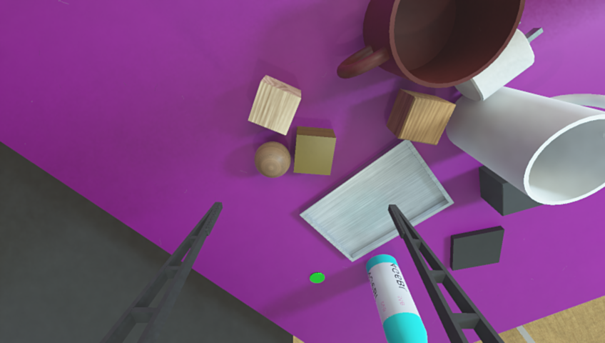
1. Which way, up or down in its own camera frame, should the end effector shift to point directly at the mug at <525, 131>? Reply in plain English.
Shift up, then it points at the mug at <525, 131>.
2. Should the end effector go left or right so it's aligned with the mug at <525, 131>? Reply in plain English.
Right, I think.
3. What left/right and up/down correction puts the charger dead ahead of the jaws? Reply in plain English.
Approximately 16.5 centimetres right and 6.5 centimetres up.
